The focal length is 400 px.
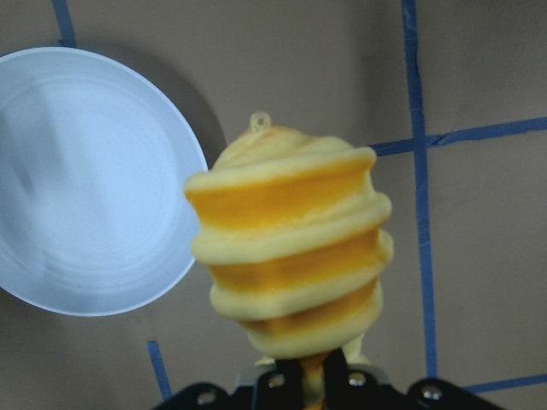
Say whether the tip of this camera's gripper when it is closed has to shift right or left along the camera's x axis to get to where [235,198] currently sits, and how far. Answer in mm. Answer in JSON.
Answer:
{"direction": "left", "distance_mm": 22}

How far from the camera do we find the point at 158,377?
0.36 m

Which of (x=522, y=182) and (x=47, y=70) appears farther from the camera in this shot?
(x=522, y=182)

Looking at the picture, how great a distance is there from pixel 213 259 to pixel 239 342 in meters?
0.27

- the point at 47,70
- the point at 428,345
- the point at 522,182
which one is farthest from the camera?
the point at 428,345

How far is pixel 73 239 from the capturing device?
32.3cm

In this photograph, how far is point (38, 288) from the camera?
0.31 m

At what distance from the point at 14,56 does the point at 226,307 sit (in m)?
0.25

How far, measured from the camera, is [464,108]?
0.990 ft

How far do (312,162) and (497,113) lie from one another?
0.26 meters

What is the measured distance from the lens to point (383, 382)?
11.5cm

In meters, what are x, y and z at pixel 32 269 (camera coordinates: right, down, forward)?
(-0.194, 0.052, 0.317)

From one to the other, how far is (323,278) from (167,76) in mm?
237

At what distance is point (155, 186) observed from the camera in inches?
12.29

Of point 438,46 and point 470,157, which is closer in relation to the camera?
point 438,46

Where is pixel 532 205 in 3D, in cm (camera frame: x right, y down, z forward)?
(21.0, 0.0, 32.4)

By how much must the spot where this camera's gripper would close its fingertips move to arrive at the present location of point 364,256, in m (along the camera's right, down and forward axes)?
(0.013, -0.043, -0.050)

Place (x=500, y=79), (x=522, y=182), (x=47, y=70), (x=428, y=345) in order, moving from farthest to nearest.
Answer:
(x=428, y=345) → (x=522, y=182) → (x=500, y=79) → (x=47, y=70)

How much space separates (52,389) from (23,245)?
0.483 feet

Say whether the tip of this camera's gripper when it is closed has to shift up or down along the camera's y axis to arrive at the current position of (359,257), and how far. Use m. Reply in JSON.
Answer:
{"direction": "up", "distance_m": 0.043}

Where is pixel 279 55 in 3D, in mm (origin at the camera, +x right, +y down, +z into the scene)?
(3, -109, 289)

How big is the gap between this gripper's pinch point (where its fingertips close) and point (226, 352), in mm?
219

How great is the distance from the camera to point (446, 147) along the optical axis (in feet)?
1.02

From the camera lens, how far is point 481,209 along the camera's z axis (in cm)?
32.4

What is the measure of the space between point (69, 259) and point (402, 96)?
0.29 metres

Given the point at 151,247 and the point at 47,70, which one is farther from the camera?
the point at 151,247

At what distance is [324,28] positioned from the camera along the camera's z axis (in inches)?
11.20
